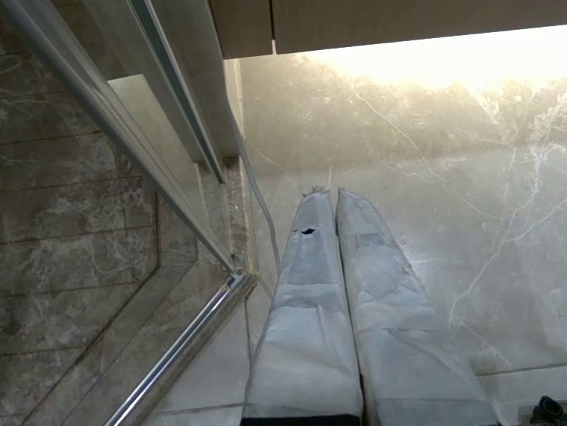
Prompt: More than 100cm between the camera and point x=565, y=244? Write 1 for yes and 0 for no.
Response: 0

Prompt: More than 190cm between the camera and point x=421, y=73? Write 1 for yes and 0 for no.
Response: 0

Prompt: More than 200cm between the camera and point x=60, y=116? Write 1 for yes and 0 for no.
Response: 0

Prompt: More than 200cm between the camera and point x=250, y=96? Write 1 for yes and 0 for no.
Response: 0

